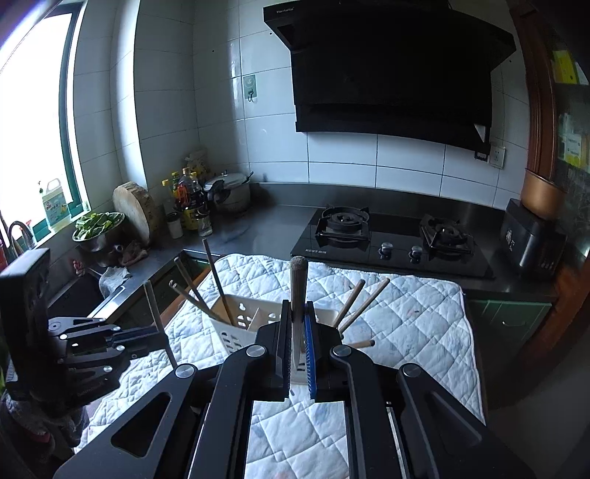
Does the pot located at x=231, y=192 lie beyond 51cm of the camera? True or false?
True
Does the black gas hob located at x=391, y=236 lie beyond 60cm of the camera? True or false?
True
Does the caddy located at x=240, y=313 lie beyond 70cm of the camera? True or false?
False
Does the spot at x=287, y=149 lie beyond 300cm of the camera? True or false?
False
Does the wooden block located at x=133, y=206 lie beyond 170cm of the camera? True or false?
False
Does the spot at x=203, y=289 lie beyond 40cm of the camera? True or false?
True
